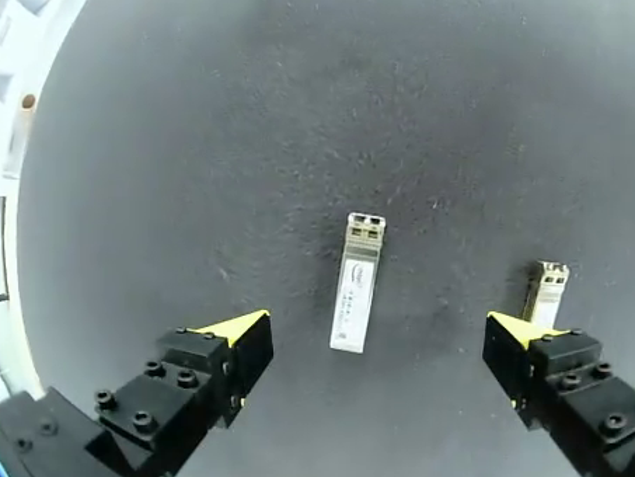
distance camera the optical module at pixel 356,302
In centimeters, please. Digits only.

11.1

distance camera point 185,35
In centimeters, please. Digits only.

13.1

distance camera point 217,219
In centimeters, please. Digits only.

12.7

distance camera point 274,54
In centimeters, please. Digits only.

12.0

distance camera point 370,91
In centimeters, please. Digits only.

11.1

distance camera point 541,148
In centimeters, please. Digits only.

9.6

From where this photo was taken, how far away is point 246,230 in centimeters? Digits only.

12.4

